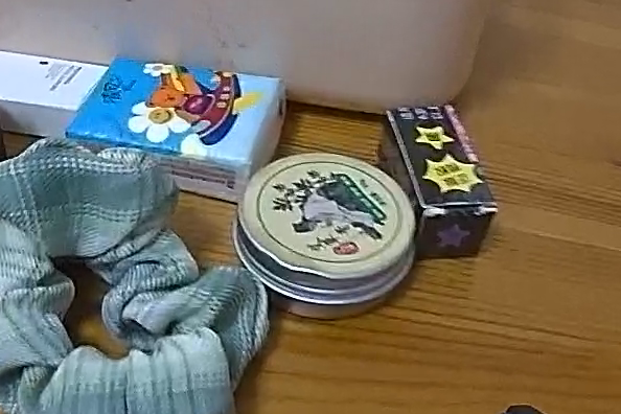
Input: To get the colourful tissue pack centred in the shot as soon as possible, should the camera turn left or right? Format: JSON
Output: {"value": "left"}
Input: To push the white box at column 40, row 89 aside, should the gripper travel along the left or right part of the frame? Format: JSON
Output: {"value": "left"}
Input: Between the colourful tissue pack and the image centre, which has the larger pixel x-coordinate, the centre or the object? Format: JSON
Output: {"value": "the centre"}
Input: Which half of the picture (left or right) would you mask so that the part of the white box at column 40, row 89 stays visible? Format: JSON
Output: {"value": "right"}
